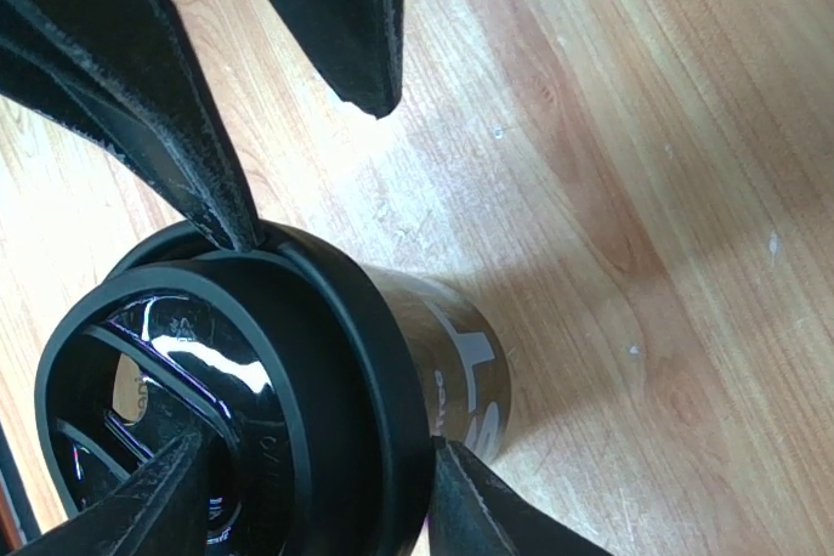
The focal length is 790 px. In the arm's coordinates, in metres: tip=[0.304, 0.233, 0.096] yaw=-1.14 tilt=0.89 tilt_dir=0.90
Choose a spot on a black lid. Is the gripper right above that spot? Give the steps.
Black lid: at (234, 444)
Going straight down, the gripper lands at: (313, 458)
Gap right in the picture ≈ -0.006 m
Gap up in the picture ≈ 0.005 m
Picture right, in the arm's axes = (cos(yaw), sin(yaw)) = (cos(-1.14), sin(-1.14)) = (0.418, -0.909)
Picture up, in the arm's axes = (-sin(yaw), cos(yaw)) = (0.909, 0.418)
Move = gap right × picture right + gap up × picture up = -0.006 × (0.418, -0.909) + 0.005 × (0.909, 0.418) = (0.002, 0.008) m
New position = tip + move = (0.304, 0.233) + (0.002, 0.008) = (0.306, 0.241) m
Length of the move = √(0.002² + 0.008²) = 0.008 m
Lined up (within 0.02 m)? 0.008 < 0.02, so yes
